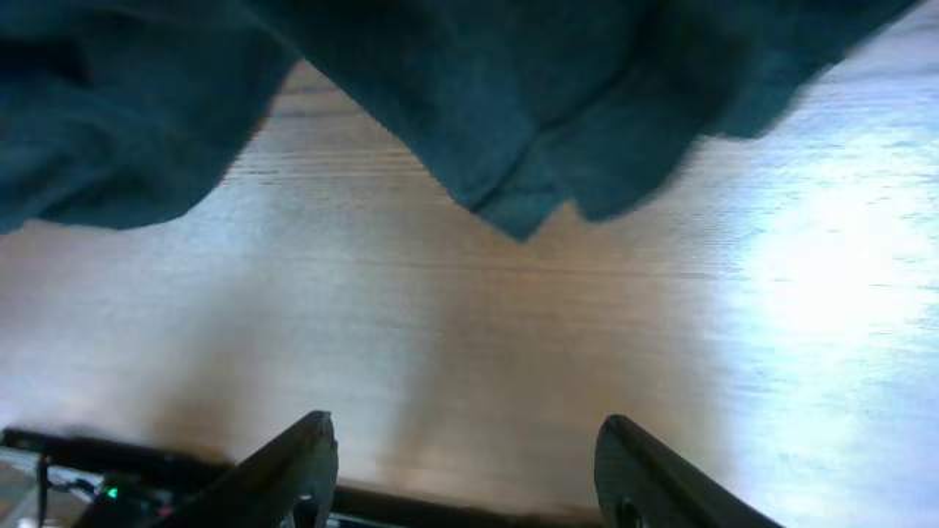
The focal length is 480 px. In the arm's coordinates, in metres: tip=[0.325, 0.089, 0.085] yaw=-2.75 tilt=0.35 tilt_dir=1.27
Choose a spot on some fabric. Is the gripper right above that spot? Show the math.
Fabric: at (549, 97)
Spot straight below the gripper: (529, 187)
Error right in the picture ≈ 0.003 m
Error up in the picture ≈ 0.033 m
Picture right, in the arm's axes = (cos(yaw), sin(yaw)) = (cos(-2.75), sin(-2.75)) = (-0.924, -0.382)
Picture up, in the arm's axes = (-sin(yaw), cos(yaw)) = (0.382, -0.924)
Move = error right * picture right + error up * picture up = 0.003 * (-0.924, -0.382) + 0.033 * (0.382, -0.924) = (0.010, -0.032) m
New position = tip + move = (0.325, 0.089) + (0.010, -0.032) = (0.335, 0.057) m
Length of the move = sqrt(0.010^2 + (-0.032)^2) = 0.034 m
Lined up (within 0.02 m)? 0.034 >= 0.02, so no
